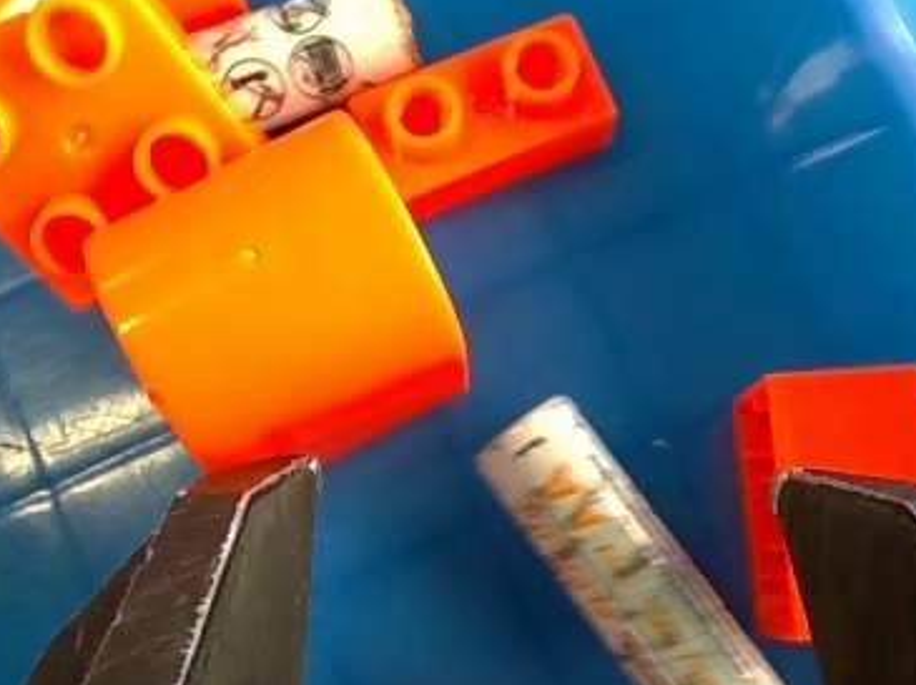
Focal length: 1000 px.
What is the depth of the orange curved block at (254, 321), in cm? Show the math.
Real size ≈ 3.1 cm
Endpoints: (138, 380), (421, 239)
Size in the image = √((421 − 138)² + (380 − 239)²) = 316 px
Distance = focal length × real size ÷ size in the image = 1000 × 3.1 ÷ 316 = 9.8 cm
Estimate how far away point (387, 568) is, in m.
0.123
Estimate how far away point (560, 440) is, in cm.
11.9
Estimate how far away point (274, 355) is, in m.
0.099
